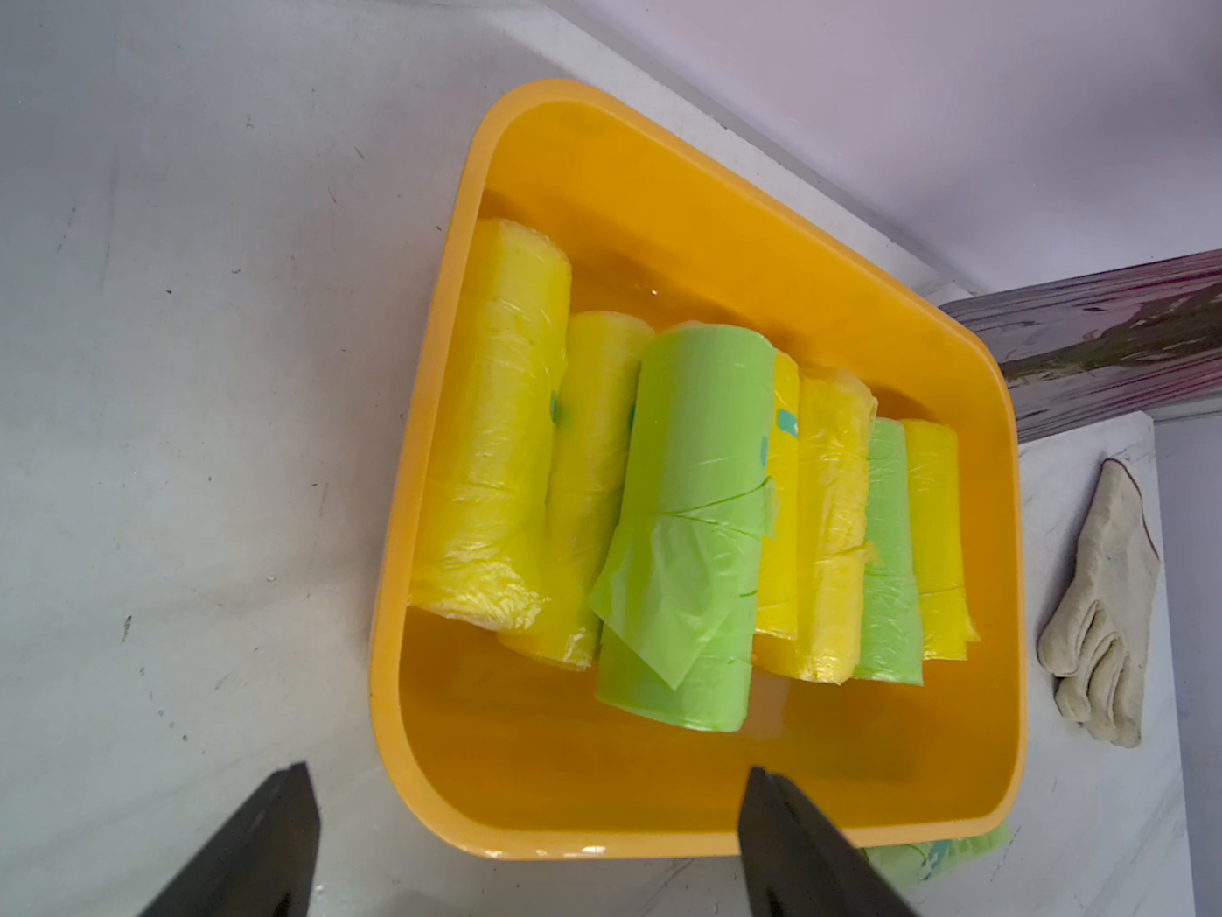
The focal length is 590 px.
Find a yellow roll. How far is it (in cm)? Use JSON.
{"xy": [480, 542], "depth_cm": 19.1}
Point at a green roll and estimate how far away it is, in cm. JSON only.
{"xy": [894, 640], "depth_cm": 29.8}
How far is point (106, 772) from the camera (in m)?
0.181
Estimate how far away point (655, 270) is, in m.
0.298
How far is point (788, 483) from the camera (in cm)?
27.5
